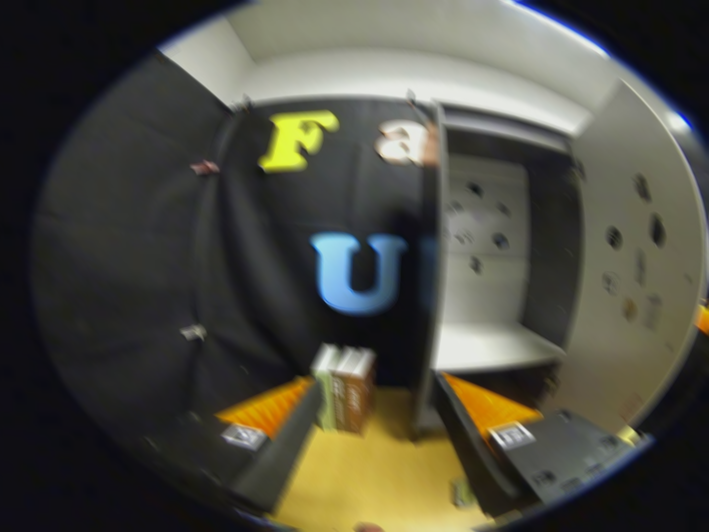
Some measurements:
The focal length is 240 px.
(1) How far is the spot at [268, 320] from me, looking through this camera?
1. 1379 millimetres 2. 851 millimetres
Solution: 2. 851 millimetres
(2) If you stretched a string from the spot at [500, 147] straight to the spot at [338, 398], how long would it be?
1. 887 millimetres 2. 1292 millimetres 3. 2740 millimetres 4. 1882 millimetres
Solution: 1. 887 millimetres
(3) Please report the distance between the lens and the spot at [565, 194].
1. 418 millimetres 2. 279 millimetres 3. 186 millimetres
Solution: 1. 418 millimetres
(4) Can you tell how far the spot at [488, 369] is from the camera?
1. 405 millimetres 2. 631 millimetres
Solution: 1. 405 millimetres
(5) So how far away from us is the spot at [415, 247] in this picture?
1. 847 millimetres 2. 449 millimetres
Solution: 1. 847 millimetres
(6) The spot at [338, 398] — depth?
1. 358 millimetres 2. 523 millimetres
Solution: 2. 523 millimetres
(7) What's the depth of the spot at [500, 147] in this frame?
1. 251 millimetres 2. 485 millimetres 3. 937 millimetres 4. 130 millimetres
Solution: 2. 485 millimetres
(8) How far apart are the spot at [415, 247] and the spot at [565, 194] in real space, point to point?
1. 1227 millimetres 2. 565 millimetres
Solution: 2. 565 millimetres
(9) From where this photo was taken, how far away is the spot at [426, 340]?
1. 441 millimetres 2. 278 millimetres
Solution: 1. 441 millimetres
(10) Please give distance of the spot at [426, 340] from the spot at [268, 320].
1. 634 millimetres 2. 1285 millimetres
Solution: 1. 634 millimetres
